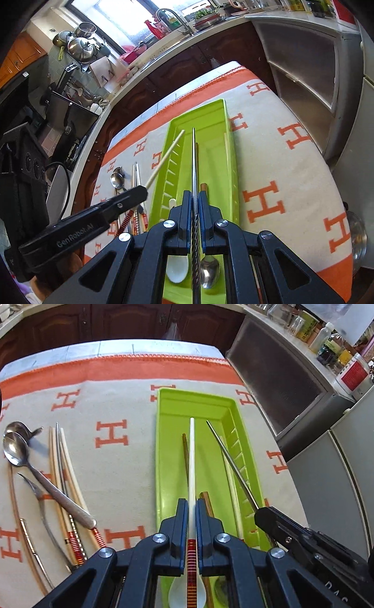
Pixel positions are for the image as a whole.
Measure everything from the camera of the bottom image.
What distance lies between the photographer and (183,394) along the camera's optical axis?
0.238 metres

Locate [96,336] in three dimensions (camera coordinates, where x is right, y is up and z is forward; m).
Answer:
(-0.426, 0.557, 0.594)

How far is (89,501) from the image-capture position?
0.584ft

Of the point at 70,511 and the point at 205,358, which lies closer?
the point at 70,511

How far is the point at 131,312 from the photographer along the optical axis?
55.9cm

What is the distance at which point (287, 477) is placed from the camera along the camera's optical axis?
267 mm

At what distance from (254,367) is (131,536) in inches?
31.94

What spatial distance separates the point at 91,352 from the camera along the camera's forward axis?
0.316 meters

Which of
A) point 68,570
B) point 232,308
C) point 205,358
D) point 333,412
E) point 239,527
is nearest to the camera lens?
point 68,570

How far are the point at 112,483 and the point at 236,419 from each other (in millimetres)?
189

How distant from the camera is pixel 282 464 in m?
0.277

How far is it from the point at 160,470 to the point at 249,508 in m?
0.120

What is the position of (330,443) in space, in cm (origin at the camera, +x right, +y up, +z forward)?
(46.1, 4.1, 42.7)

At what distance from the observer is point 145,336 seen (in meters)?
0.694

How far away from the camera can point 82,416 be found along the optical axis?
0.229 meters

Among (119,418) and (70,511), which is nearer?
(70,511)

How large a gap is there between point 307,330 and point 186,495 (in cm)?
96.7
